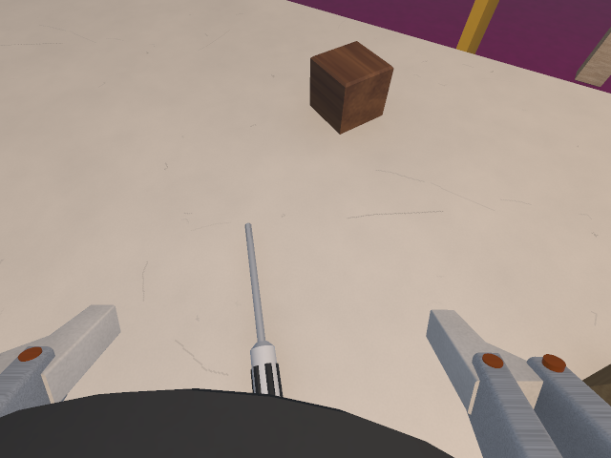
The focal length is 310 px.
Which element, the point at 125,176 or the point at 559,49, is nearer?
the point at 125,176

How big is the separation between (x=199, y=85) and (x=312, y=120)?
0.10m

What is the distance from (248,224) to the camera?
0.17 m

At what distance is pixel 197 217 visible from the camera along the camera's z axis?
7.22 inches

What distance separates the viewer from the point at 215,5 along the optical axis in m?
0.33

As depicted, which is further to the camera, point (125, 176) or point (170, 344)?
point (125, 176)

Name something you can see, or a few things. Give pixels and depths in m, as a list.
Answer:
- screwdriver [263,349]: 0.133 m
- cube [348,86]: 0.190 m

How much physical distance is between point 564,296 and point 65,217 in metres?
0.28

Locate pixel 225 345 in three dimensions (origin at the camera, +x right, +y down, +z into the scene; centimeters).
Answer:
(-3.7, 5.4, 14.5)

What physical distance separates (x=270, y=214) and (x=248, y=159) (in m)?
0.05

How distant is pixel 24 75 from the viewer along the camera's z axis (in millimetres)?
259

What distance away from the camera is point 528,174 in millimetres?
202

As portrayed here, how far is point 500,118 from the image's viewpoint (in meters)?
0.23

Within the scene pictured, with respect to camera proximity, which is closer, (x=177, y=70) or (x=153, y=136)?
(x=153, y=136)

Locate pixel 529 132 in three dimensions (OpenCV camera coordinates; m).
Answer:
(0.159, -0.069, 0.223)

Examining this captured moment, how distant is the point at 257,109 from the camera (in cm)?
23.6

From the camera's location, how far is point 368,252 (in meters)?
0.17

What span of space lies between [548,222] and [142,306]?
22.6 centimetres
